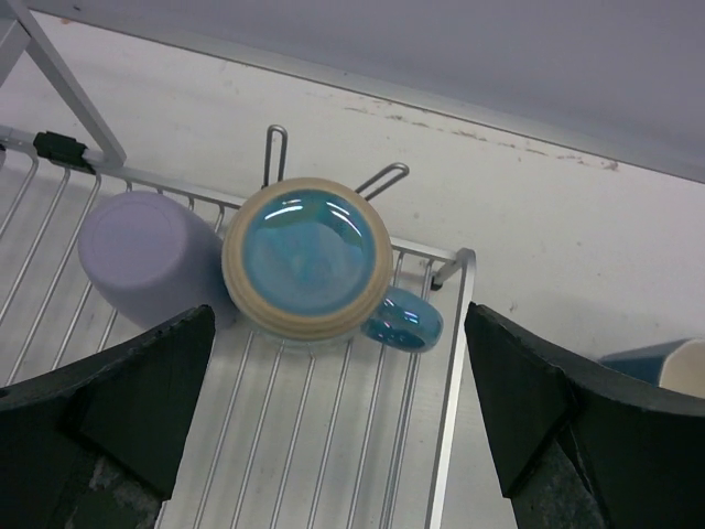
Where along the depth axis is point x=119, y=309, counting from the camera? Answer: 0.221 meters
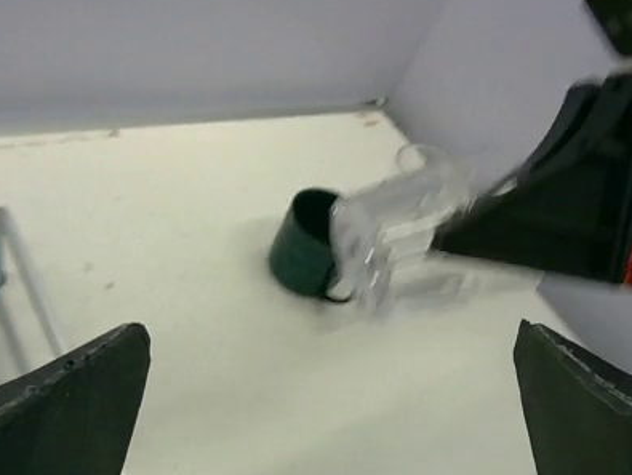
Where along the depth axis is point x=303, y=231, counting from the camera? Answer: 0.609 meters
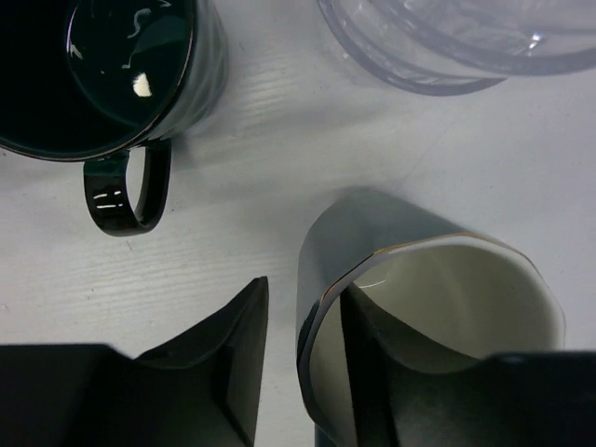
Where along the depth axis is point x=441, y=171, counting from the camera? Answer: 0.207 meters
